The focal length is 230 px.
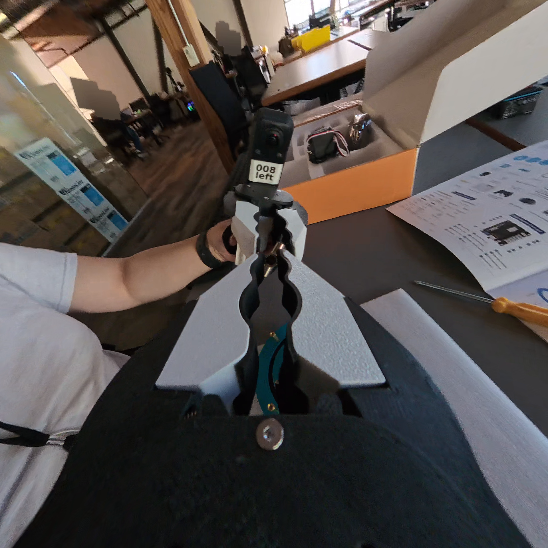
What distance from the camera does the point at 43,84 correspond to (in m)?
2.249

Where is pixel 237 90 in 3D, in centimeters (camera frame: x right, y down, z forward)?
(-63.3, -321.5, 403.0)

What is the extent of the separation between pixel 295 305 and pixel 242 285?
2.5 cm

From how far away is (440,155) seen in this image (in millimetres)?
456

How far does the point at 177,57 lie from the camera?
2.031 m

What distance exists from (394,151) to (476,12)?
1.300 ft

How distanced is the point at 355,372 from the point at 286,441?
2.8cm

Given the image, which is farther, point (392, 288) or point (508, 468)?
point (392, 288)

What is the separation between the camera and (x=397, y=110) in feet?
1.434

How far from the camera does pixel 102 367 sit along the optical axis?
31.6cm

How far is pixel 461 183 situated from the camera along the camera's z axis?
0.368 metres

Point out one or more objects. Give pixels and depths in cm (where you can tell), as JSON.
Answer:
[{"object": "disc", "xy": [267, 358], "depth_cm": 25.2}, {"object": "tube", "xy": [270, 261]}, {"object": "orange-handled screwdriver", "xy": [519, 310], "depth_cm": 21.9}, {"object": "open orange-and-white box", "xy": [356, 189], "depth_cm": 38.6}, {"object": "printed sheet", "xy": [489, 222], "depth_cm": 29.1}]

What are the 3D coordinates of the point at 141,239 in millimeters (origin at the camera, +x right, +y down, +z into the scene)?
(-1419, -367, 2456)

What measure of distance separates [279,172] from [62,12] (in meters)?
7.757

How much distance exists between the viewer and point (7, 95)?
6.492 ft

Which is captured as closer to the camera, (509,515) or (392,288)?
(509,515)

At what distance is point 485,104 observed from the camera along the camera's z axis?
309mm
